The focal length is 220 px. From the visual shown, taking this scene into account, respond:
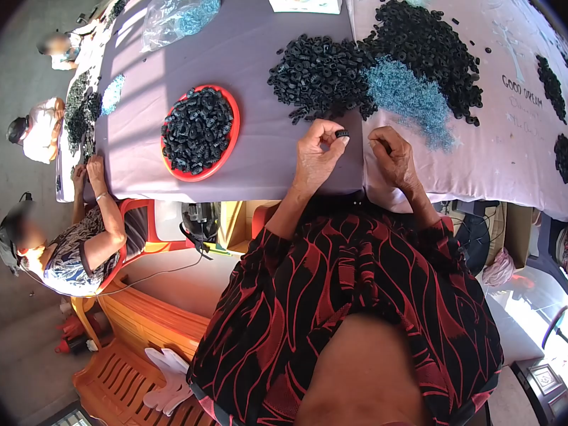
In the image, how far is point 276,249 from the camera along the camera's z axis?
0.369 meters

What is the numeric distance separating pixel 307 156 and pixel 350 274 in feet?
0.589

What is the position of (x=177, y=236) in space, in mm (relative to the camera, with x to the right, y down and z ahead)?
(-828, 178, 1558)

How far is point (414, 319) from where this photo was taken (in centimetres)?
17.0

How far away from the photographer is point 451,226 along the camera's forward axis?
375 millimetres

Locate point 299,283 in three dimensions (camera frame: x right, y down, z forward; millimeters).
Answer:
(17, 78, 233)

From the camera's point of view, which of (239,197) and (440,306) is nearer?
(440,306)

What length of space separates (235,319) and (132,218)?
764 millimetres

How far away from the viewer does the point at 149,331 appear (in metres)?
0.961

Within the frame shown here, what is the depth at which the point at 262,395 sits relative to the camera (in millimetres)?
133

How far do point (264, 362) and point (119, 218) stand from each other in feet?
2.386

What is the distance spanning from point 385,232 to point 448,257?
145 mm

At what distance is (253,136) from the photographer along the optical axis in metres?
0.429

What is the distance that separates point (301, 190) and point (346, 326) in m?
0.218

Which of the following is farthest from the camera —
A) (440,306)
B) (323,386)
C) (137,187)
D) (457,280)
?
(137,187)

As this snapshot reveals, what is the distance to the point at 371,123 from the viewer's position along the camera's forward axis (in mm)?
376

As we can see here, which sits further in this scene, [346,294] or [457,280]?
[457,280]

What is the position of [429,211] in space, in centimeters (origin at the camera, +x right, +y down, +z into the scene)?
(25.9, -0.5, 32.6)

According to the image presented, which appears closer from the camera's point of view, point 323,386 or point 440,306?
point 323,386

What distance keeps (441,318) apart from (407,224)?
0.329 m

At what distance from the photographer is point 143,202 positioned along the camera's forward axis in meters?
0.781

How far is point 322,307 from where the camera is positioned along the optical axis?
0.199m

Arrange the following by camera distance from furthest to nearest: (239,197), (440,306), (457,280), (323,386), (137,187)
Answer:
(137,187), (239,197), (457,280), (440,306), (323,386)
